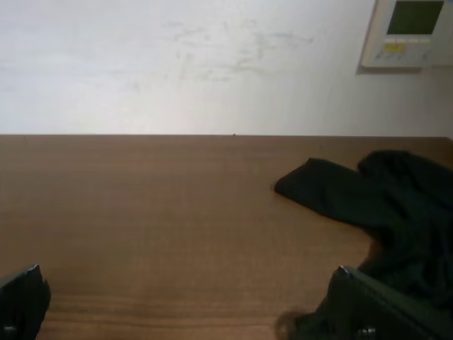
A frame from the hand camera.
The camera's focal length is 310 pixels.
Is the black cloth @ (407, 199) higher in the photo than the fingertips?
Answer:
Yes
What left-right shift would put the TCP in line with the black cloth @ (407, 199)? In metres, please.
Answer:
Right: 0.294 metres
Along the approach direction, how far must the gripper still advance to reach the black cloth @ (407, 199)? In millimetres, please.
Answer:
About 284 millimetres
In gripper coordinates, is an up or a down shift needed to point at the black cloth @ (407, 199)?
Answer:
Down
